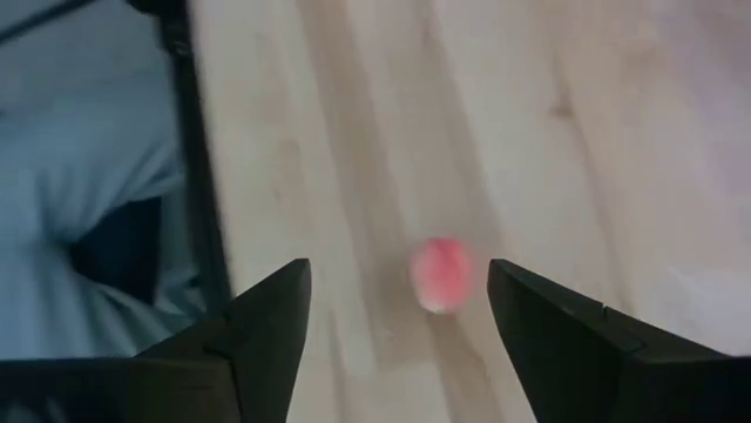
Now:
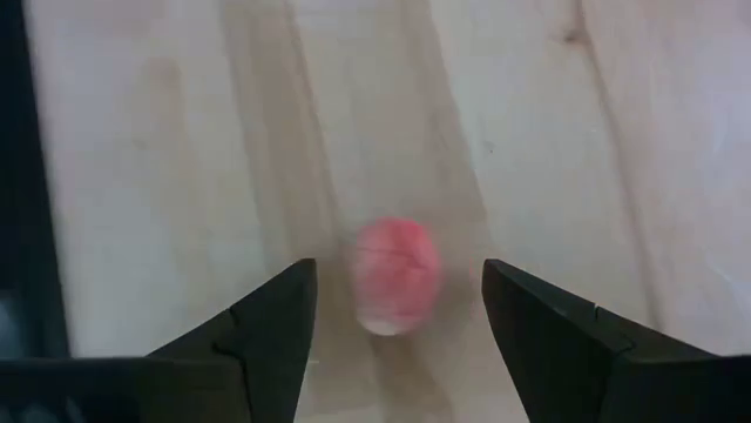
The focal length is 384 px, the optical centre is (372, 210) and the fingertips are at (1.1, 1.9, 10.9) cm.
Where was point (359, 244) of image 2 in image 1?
[416, 254]
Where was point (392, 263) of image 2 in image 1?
[439, 266]
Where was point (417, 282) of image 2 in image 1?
[455, 277]
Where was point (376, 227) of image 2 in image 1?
[427, 242]
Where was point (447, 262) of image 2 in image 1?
[476, 265]
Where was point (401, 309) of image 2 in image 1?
[446, 294]
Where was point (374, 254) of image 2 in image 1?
[427, 260]
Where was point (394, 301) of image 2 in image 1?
[441, 289]
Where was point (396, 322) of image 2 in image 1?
[442, 302]
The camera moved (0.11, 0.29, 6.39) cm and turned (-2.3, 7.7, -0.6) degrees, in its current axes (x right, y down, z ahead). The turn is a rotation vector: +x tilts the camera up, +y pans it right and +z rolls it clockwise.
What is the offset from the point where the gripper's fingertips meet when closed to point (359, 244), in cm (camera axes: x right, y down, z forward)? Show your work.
Same point in image 1: (416, 254)
Lens distortion: small
With the camera's turn undone = (416, 254) rotated by (2.3, -7.7, 0.6) degrees = (364, 238)
Shift in y = 238 - 244 = -6 px, too small to triangulate
Depth by eye ≈ 10.7 cm
Right of the camera = (x - centre x) · depth / focal length = (359 - 372) · 10.7 / 384 = -0.4 cm
Down from the camera = (y - centre y) · depth / focal length = (244 - 210) · 10.7 / 384 = 0.9 cm
From the fingertips = (right, down, depth) - fingertips = (-0.4, 0.9, 10.7) - (1.1, 1.9, 10.9) = (-1.5, -1.0, -0.2) cm
Between the fingers? yes
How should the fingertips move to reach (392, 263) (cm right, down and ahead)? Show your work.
Same point in image 1: (439, 266)
Lens distortion: small
With the camera's turn undone = (439, 266) rotated by (2.3, -7.7, 0.6) degrees = (386, 250)
Shift in y = 250 - 263 = -13 px
Pixels from centre = 250 - 210 = 40 px
Depth = (focal length · move down - pixels from centre · move ahead) / shift = (384 · 0.29 - 40 · 6.39) / (-13) = (111.36 - 255.6) / (-13) = -144.24 / (-13) = 11.1 cm
Right of the camera = (x - centre x) · depth / focal length = (392 - 372) · 11.1 / 384 = 0.6 cm
Down from the camera = (y - centre y) · depth / focal length = (263 - 210) · 11.1 / 384 = 1.5 cm
From the fingertips = (right, down, depth) - fingertips = (0.6, 1.5, 11.1) - (1.1, 1.9, 10.9) = (-0.5, -0.4, 0.2) cm
Between the fingers? yes
